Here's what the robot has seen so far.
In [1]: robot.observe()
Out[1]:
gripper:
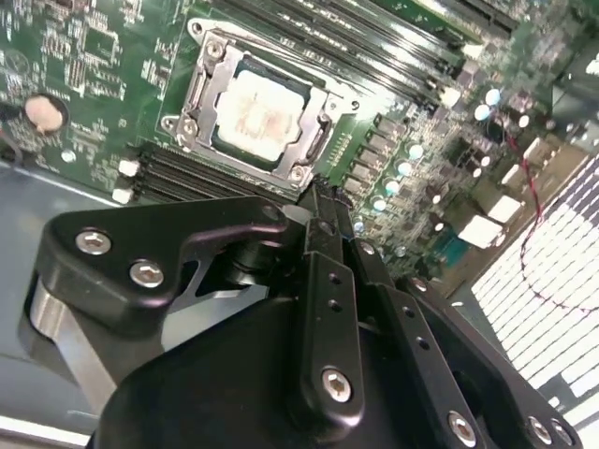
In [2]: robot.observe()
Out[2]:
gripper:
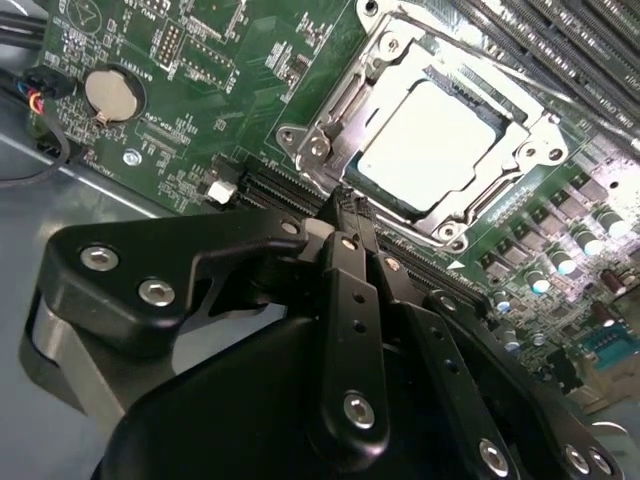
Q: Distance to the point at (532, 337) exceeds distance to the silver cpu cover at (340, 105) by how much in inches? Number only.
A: 2.8
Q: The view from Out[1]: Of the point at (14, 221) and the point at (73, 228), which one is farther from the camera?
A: point at (14, 221)
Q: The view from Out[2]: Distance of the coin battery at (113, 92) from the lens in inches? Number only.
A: 6.0
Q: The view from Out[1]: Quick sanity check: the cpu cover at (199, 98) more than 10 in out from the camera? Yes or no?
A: No.
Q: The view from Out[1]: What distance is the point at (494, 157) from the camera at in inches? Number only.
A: 9.0
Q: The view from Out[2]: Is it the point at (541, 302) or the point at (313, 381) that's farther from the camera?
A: point at (541, 302)
